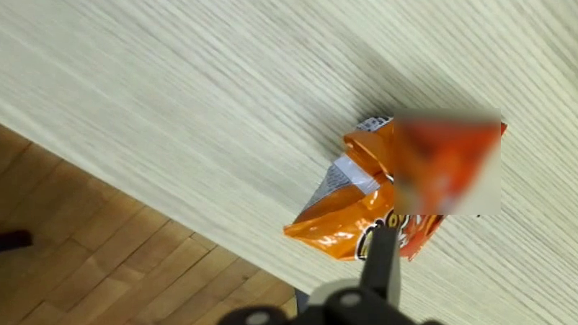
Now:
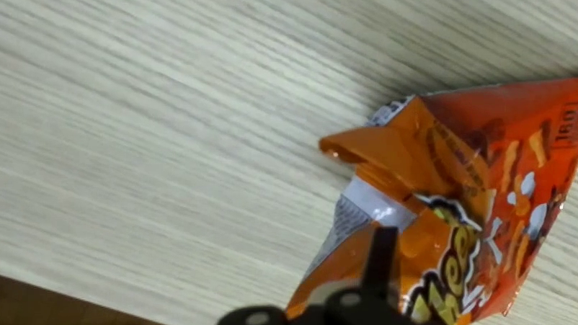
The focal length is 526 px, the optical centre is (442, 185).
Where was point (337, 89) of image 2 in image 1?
[343, 98]
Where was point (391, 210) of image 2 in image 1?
[365, 180]
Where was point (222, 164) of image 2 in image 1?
[256, 126]
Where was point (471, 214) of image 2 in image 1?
[410, 191]
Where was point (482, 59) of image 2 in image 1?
[434, 102]
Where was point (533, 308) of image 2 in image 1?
[428, 260]
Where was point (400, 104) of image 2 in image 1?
[384, 120]
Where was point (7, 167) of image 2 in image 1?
[110, 96]
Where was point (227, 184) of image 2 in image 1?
[255, 139]
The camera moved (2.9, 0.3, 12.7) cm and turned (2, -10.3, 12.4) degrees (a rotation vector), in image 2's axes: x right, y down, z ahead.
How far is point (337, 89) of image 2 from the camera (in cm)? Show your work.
Match in image 1: (343, 98)
Lens distortion: small
With the camera's turn undone = (343, 98) rotated by (-2, 10.3, -12.4) degrees = (424, 131)
Parallax in x = 424 - 337 = 87 px
Pixels from centre = 424 - 442 = -18 px
Depth = (focal length · move right - pixels from centre · move ahead) / parallax = (526 · 2.9 - (-18) · 12.7) / 87 = (1525.4 - (-228.6)) / 87 = 1754 / 87 = 20.2 cm
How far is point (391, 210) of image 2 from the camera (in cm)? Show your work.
Match in image 1: (365, 180)
Lens distortion: small
With the camera's turn undone = (365, 180) rotated by (-2, 10.3, -12.4) degrees = (462, 205)
Parallax in x = 462 - 391 = 71 px
Pixels from centre = 462 - 442 = 20 px
Depth = (focal length · move right - pixels from centre · move ahead) / parallax = (526 · 2.9 - 20 · 12.7) / 71 = (1525.4 - 254) / 71 = 1271.4 / 71 = 17.9 cm
